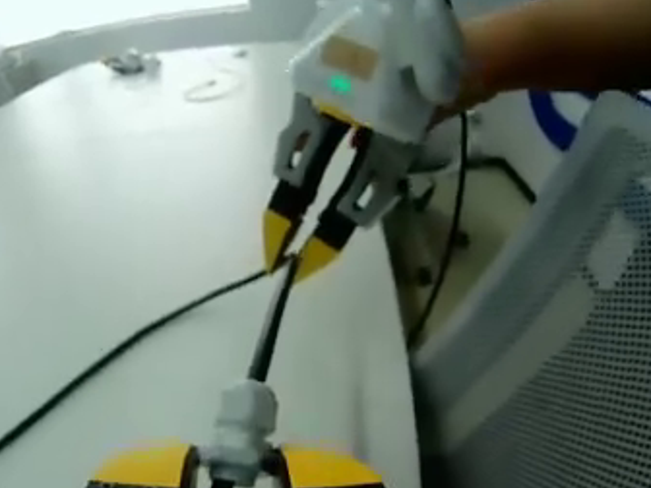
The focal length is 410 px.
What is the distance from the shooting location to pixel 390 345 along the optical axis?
1.048ft

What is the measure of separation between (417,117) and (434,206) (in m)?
1.607

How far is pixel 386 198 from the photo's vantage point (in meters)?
0.245

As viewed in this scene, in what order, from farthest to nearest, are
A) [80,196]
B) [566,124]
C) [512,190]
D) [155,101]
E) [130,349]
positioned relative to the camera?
1. [512,190]
2. [566,124]
3. [155,101]
4. [80,196]
5. [130,349]

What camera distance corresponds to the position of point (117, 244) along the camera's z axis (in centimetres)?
40.7

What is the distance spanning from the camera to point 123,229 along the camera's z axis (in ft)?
1.415

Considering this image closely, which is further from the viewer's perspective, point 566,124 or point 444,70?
point 566,124

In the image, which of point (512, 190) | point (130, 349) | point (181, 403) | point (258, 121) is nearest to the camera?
point (181, 403)

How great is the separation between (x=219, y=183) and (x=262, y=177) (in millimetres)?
59

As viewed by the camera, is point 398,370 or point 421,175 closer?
point 398,370

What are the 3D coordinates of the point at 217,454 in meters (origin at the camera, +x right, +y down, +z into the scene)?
(-0.028, 0.060, 0.103)

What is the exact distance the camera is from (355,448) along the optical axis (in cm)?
24.4

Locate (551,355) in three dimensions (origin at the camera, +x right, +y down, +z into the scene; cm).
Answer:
(13.3, 6.0, 20.4)

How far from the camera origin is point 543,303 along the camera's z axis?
0.218 m

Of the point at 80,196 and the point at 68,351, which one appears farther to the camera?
the point at 80,196

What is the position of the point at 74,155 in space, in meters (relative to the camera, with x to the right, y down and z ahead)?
(-0.439, -0.166, 0.622)

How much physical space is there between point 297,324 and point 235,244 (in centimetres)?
12.8

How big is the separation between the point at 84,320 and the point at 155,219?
0.171m

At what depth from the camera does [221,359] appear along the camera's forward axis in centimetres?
29.6

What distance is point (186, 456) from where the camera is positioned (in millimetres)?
94

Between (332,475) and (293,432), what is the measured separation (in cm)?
17.6

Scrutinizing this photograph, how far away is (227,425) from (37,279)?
36.0cm

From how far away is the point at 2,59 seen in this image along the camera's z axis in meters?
1.749
